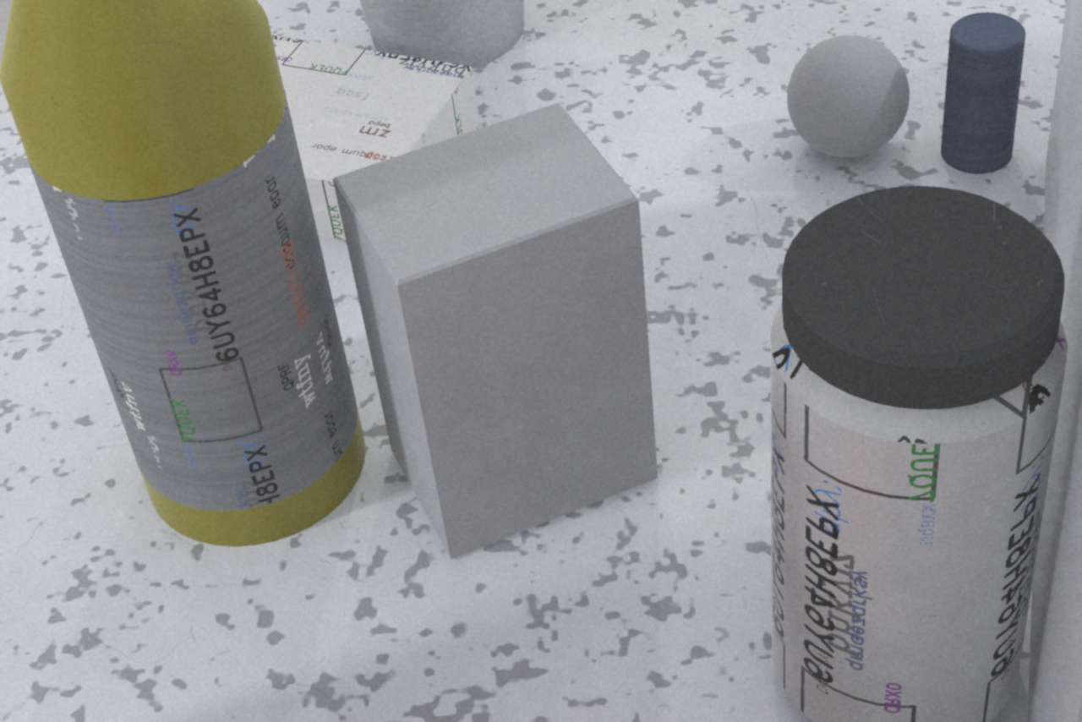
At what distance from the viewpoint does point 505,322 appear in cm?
43.1

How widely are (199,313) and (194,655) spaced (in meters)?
0.094

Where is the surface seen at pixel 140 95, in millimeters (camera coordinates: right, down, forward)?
(-88, -58, 390)

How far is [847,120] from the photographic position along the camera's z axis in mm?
565

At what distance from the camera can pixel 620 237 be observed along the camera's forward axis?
430 millimetres

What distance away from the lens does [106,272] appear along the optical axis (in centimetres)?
42.4

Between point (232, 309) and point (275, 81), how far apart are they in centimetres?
5.7

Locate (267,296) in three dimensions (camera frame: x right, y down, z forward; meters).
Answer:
(-0.068, -0.016, 0.437)

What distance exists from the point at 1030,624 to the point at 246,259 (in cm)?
21.5

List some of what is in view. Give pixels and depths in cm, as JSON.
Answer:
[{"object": "cylinder", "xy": [982, 92], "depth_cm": 55.5}, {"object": "box", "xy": [505, 324], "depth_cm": 43.2}]

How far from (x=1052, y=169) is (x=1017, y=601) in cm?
18.4

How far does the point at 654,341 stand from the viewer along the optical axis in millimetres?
533

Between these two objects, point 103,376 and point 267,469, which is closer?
point 267,469

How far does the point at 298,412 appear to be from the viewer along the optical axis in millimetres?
465

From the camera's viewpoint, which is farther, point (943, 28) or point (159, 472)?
point (943, 28)

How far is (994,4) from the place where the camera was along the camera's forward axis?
2.127 feet

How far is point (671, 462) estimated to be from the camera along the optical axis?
497mm

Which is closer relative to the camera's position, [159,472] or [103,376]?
[159,472]
